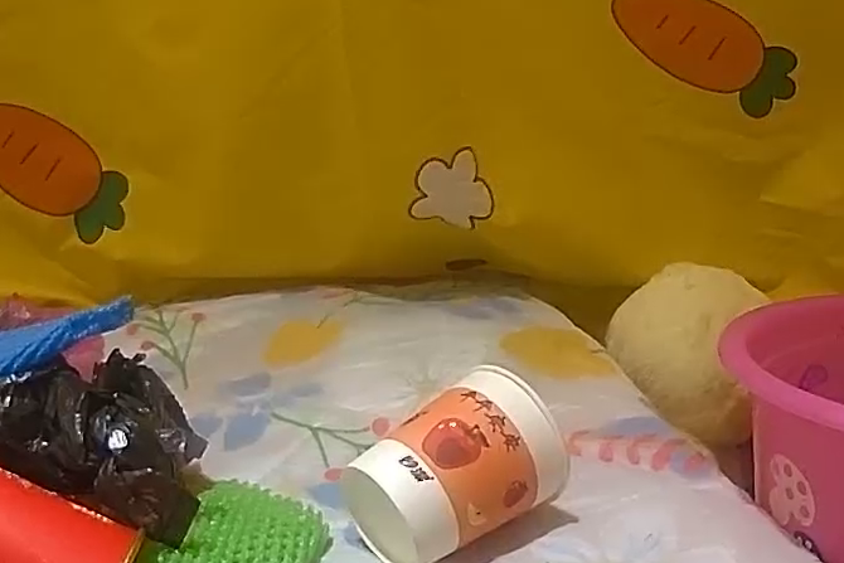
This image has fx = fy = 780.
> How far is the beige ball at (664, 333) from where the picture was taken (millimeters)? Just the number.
551
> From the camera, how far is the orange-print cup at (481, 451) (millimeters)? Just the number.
318
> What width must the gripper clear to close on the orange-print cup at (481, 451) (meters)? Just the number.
0.059
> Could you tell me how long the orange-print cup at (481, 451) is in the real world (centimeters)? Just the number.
9.5
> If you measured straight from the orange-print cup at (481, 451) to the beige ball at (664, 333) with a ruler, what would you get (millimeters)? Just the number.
267
